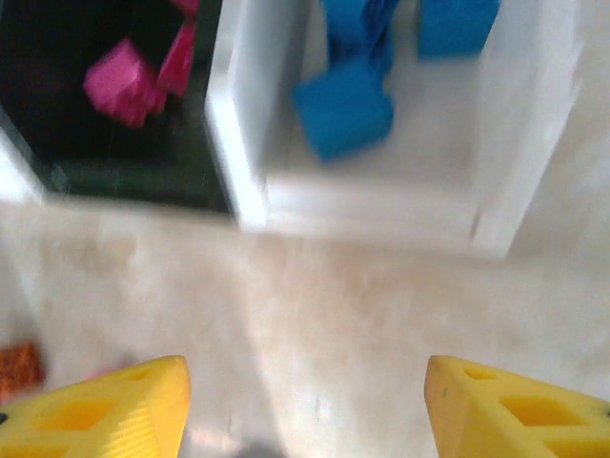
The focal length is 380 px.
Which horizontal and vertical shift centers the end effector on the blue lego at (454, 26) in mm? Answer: Jog 67 mm to the right and 84 mm up.
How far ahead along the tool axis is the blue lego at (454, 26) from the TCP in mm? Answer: 123 mm in the pointing direction.
